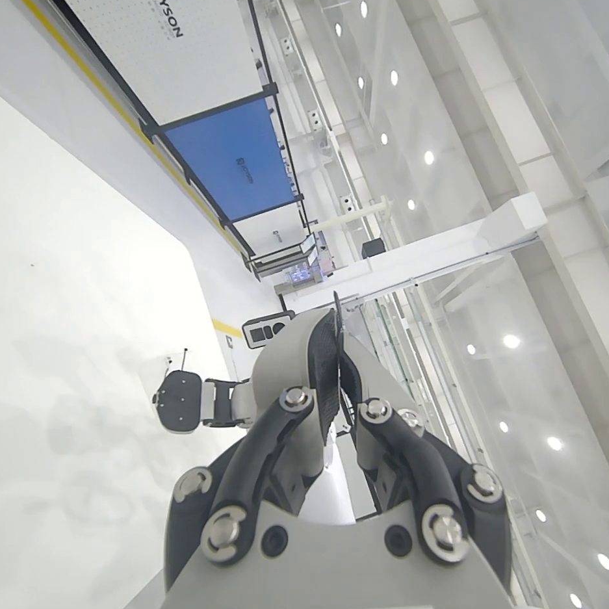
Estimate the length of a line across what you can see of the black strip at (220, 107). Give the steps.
Physical size ≈ 87.3 cm
Edges: (156, 131), (277, 88)
Size in pixels = sqrt((277 - 156)^2 + (131 - 88)^2) = 128 px
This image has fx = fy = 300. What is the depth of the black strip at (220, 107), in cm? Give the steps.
Depth = focal length * physical size / size in pixels = 300 * 87.3 / 128 = 204.6 cm
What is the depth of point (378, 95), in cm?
422.5
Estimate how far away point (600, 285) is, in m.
2.556
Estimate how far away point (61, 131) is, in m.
1.194
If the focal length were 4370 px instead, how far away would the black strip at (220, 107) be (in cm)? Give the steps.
Depth = focal length * physical size / size in pixels = 4370 * 87.3 / 128 = 2980.5 cm
